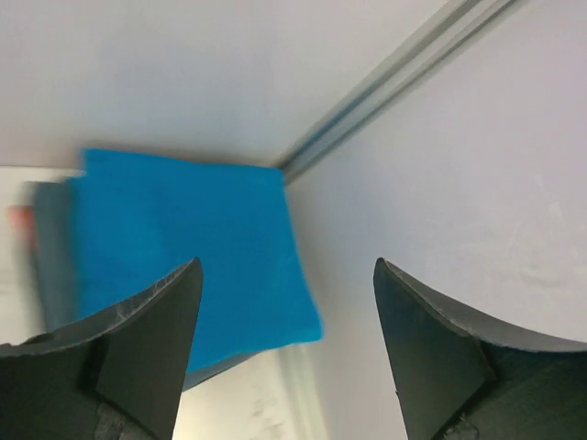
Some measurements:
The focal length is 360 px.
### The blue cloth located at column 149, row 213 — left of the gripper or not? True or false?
True

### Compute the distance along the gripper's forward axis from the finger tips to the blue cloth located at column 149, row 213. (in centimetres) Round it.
Roughly 16cm.

